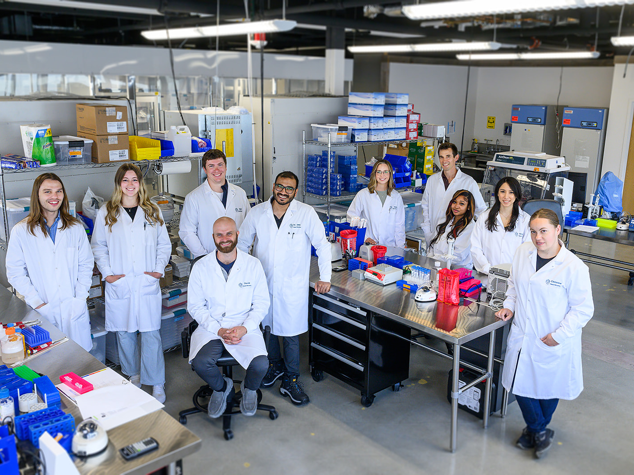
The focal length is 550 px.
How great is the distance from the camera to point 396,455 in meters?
3.36

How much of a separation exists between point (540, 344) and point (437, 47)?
5.97m

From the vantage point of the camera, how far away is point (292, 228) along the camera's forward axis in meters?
3.89

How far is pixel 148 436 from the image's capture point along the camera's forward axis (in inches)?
87.1

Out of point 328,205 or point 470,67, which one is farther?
point 470,67

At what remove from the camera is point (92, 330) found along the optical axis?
13.4 ft

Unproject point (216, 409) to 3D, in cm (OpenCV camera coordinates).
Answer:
(-66, 112, 356)

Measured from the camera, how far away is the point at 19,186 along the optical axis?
4.16 m

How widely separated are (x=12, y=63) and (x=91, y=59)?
1.08 meters

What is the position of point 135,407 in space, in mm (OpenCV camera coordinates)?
(-800, 751, 2407)

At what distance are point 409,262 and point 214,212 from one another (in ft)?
5.20

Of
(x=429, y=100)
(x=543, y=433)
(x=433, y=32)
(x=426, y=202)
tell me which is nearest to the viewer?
(x=543, y=433)

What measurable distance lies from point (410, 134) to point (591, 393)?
3.40 meters

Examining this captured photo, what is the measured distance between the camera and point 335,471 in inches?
126

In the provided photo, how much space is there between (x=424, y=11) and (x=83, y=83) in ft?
20.0

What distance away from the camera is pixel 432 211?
5.49 meters

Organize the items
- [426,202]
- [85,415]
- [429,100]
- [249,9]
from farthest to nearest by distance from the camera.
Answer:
[429,100], [249,9], [426,202], [85,415]

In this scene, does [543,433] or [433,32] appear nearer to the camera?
[543,433]

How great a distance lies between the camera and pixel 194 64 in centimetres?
924

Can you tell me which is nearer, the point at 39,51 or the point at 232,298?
the point at 232,298

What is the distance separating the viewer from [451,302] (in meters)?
3.60

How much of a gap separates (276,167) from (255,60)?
459 cm

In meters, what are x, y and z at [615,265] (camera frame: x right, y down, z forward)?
(3.14, 0.30, 5.82)
